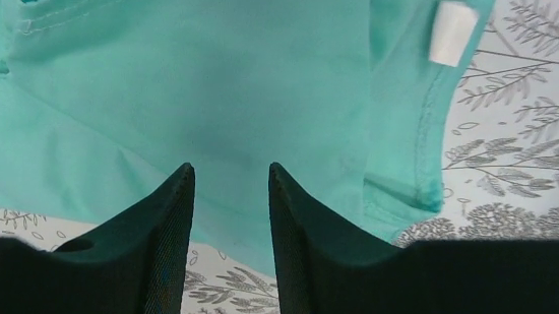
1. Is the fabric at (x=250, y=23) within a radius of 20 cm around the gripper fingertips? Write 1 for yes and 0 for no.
1
